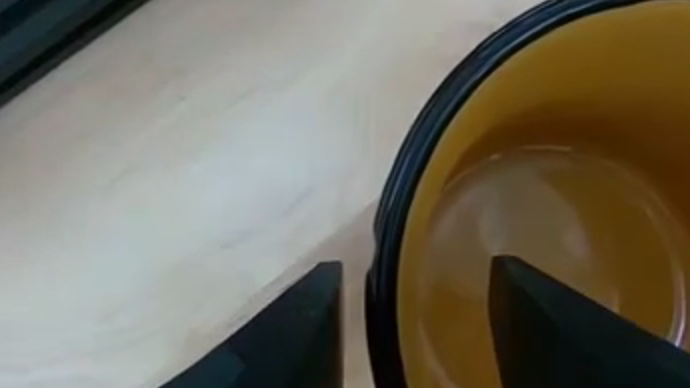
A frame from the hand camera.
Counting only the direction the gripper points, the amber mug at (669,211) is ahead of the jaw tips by 6.5 cm.
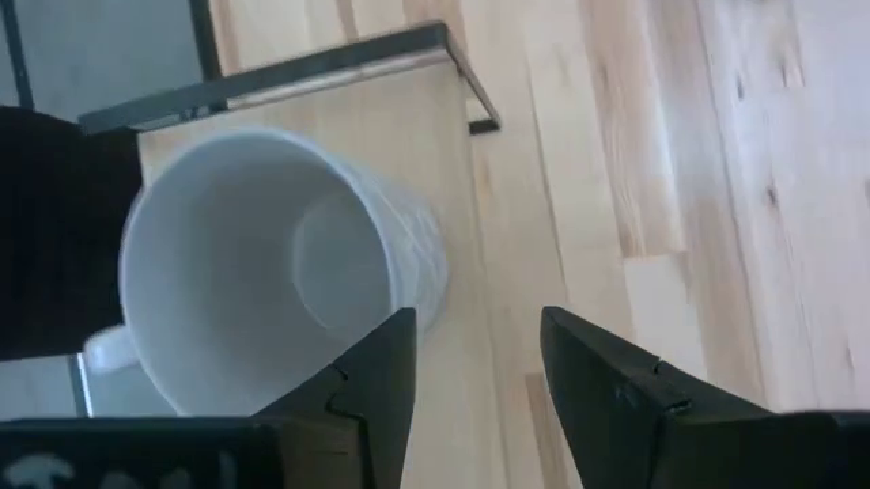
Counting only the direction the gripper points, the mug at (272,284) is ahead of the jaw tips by 9.3 cm.
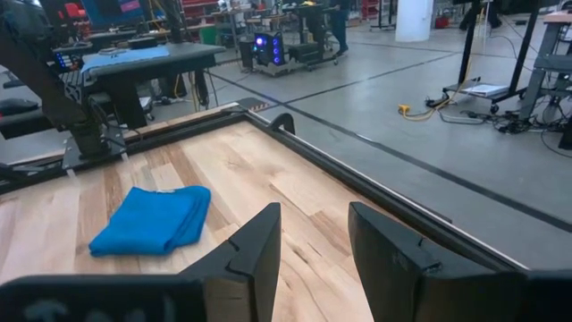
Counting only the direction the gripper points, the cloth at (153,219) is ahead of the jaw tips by 28.2 cm.
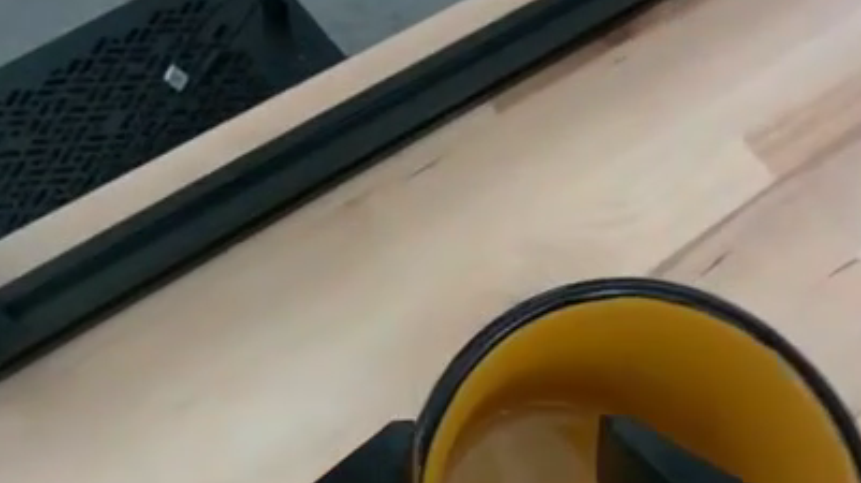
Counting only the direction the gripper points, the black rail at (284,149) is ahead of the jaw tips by 17.7 cm.
